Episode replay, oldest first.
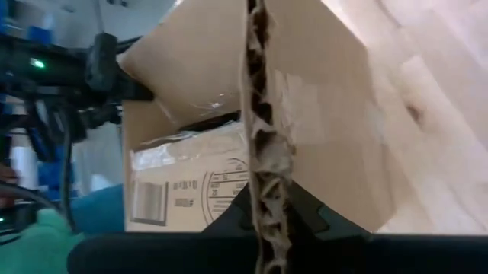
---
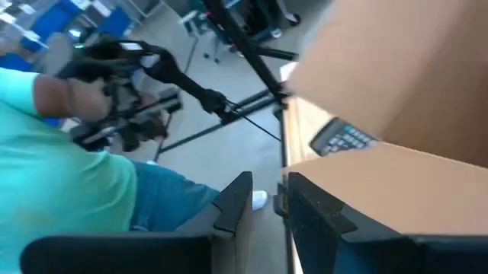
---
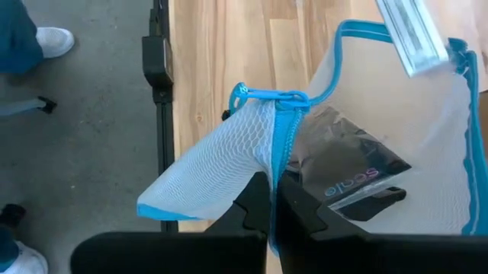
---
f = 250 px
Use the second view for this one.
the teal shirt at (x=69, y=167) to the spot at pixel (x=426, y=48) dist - 27 inches
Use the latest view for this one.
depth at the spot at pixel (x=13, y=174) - 35 inches
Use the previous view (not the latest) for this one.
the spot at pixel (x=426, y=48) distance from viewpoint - 7 inches
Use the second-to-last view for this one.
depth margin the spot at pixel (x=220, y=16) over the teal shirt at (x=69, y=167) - 4 inches
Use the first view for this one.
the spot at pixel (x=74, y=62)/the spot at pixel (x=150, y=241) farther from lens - the spot at pixel (x=74, y=62)
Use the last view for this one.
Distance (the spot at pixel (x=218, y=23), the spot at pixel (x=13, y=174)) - 40 inches
